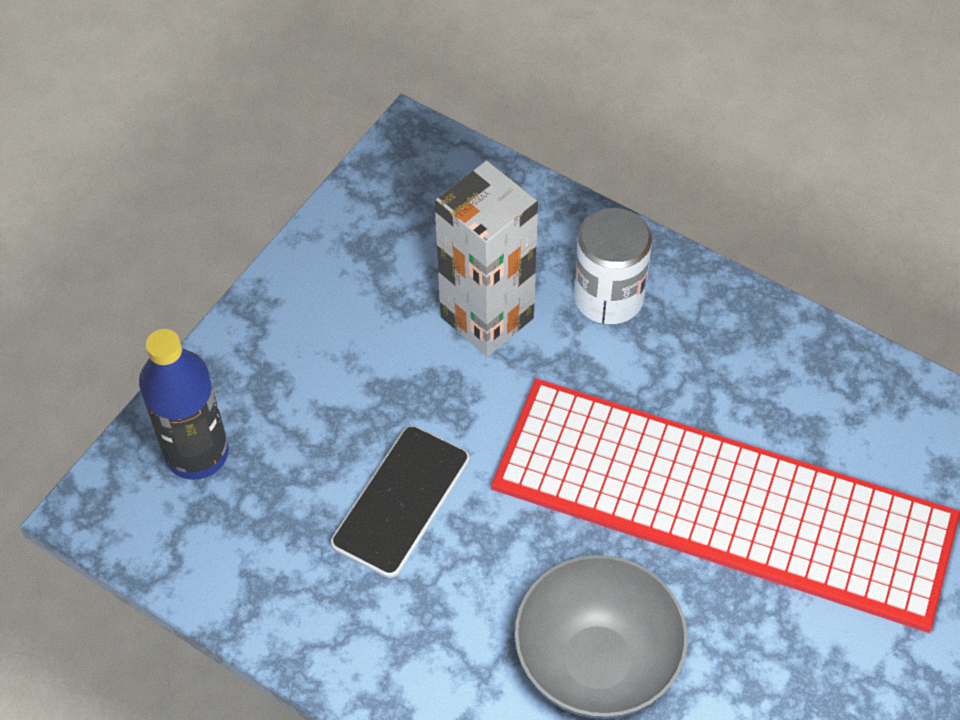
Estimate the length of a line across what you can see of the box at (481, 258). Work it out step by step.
Actual size: about 9.5 cm
Edge pixels: (438, 258), (535, 258)
Apparent size = 535 - 438 = 97 px
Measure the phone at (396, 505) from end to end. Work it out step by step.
Actual size: about 15.2 cm
Edge pixels: (360, 563), (439, 438)
Apparent size = sqrt((439 - 360)^2 + (563 - 438)^2) = 148 px
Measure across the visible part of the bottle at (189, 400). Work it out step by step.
Actual size: about 6.2 cm
Edge pixels: (149, 414), (214, 393)
Apparent size = sqrt((214 - 149)^2 + (414 - 393)^2) = 68 px
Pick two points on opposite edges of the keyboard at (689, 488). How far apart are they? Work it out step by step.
Actual size: about 43.2 cm
Edge pixels: (514, 431), (945, 572)
Apparent size = sqrt((945 - 514)^2 + (572 - 431)^2) = 453 px
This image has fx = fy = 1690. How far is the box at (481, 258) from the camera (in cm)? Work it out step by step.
Depth = focal length * actual size / apparent size = 1690 * 9.5 / 97 = 165.5 cm
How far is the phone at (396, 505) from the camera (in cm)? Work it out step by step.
Depth = focal length * actual size / apparent size = 1690 * 15.2 / 148 = 173.6 cm
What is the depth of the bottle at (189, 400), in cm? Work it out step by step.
Depth = focal length * actual size / apparent size = 1690 * 6.2 / 68 = 154.1 cm
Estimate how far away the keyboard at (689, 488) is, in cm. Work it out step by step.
Depth = focal length * actual size / apparent size = 1690 * 43.2 / 453 = 161.2 cm
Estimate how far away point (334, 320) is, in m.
1.764
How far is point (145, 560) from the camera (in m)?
1.621
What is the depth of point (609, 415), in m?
1.685
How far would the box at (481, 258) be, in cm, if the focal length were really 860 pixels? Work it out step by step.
Depth = focal length * actual size / apparent size = 860 * 9.5 / 97 = 84.2 cm
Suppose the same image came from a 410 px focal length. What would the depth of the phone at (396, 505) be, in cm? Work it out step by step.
Depth = focal length * actual size / apparent size = 410 * 15.2 / 148 = 42.1 cm
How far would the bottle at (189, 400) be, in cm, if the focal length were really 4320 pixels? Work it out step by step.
Depth = focal length * actual size / apparent size = 4320 * 6.2 / 68 = 393.9 cm
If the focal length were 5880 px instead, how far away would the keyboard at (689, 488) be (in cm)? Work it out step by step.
Depth = focal length * actual size / apparent size = 5880 * 43.2 / 453 = 560.7 cm
